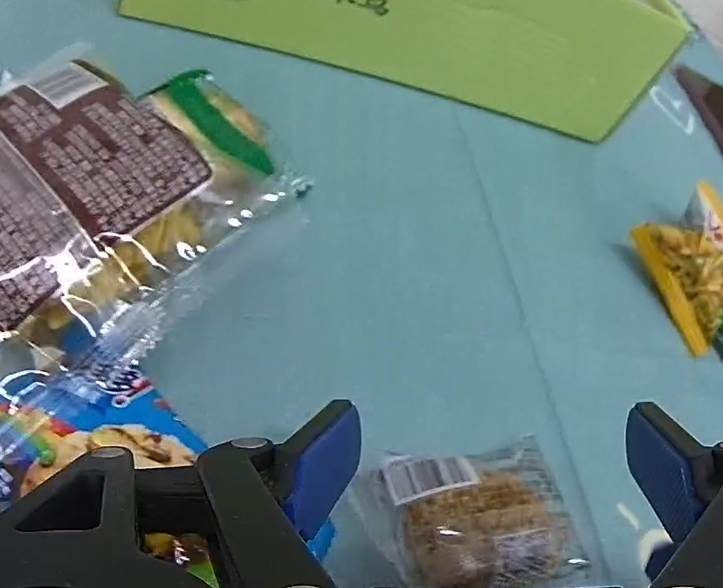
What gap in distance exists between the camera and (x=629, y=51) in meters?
0.302

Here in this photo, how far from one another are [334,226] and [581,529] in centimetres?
14.0

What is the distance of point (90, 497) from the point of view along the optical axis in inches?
3.62

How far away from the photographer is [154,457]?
14.4 centimetres

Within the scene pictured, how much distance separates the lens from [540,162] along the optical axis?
324 mm

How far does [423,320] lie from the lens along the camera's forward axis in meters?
0.233

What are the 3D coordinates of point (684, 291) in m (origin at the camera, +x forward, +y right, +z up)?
(0.277, 0.149, 0.000)

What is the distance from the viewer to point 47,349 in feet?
0.490

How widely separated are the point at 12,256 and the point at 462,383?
149 millimetres

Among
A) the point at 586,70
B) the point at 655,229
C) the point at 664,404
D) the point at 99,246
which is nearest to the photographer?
the point at 99,246

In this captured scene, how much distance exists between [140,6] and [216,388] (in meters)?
0.187

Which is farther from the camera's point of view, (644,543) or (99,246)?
(644,543)

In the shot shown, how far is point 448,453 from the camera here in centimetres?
20.3

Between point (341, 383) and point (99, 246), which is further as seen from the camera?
point (341, 383)

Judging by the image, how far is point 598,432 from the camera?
8.97 inches

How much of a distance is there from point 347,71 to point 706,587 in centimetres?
29.3

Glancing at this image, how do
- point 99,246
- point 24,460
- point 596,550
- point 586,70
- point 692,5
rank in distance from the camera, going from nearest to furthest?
point 24,460 < point 99,246 < point 596,550 < point 586,70 < point 692,5

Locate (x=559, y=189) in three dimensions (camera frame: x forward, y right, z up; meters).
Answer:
(0.315, 0.099, 0.053)

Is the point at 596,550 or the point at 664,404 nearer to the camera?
the point at 596,550

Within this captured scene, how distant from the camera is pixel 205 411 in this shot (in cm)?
18.4

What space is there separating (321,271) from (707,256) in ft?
0.592

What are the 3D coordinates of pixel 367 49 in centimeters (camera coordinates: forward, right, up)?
(30.0, 0.0, 11.7)

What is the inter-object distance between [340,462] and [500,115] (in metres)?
0.259
